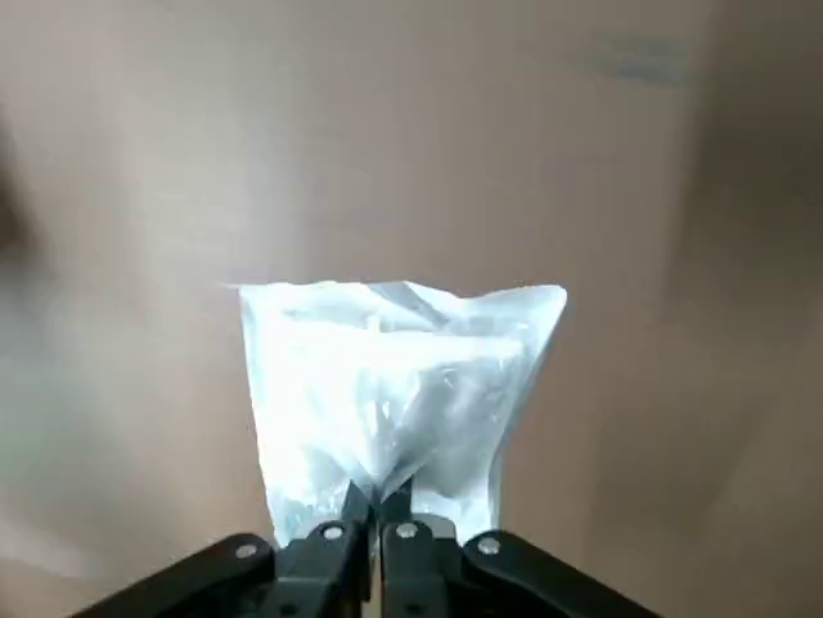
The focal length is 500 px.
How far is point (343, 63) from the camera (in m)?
0.257
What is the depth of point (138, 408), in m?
0.429
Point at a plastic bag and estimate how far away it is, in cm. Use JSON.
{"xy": [383, 383], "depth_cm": 18.5}
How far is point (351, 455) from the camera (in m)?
0.195
